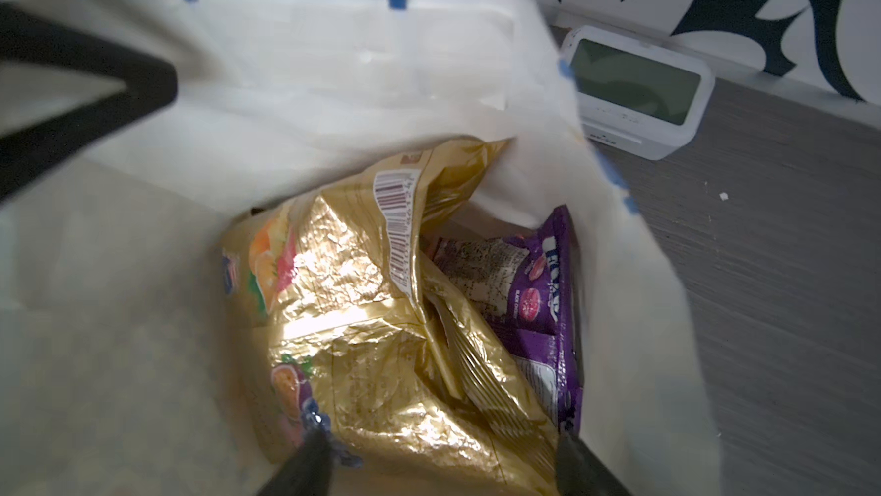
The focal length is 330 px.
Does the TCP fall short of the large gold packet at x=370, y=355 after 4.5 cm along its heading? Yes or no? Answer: yes
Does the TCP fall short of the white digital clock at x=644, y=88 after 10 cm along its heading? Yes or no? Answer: yes
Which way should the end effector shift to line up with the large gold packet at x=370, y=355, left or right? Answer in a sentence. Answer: To line up with the large gold packet at x=370, y=355, the gripper must shift left.
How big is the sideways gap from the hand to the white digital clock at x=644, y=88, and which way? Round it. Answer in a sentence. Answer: To be in line with the white digital clock at x=644, y=88, the fingertips should slide 7 in to the right.
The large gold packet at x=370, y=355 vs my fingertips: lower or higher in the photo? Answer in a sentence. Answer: In the photo, the large gold packet at x=370, y=355 appears higher than the fingertips.
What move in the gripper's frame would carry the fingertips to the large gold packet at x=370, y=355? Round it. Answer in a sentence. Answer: Shift 2 in to the left, 1 in down and 2 in forward.
